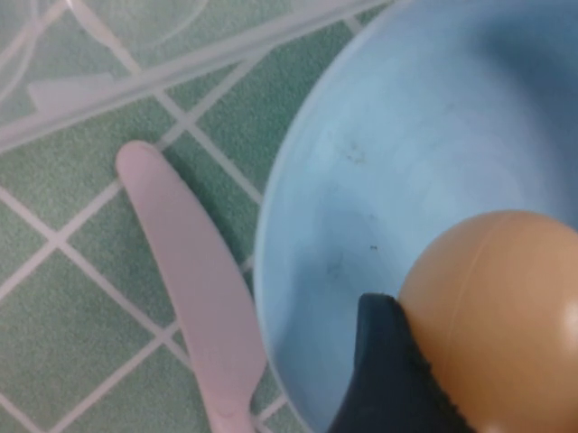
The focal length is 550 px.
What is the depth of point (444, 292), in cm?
10.9
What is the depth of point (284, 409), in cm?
16.9
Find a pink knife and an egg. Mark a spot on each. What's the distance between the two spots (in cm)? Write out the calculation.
Pink knife: at (203, 280), depth ≈ 15.6 cm
Egg: at (489, 297), depth ≈ 10.5 cm
Difference across the image ≈ 6.2 cm
Depth difference = 15.6 - 10.5 = 5.1 cm
Distance = √(difference across the image² + depth difference²) = √(6.2² + 5.1²) = 8.0 cm
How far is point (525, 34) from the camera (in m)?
0.136
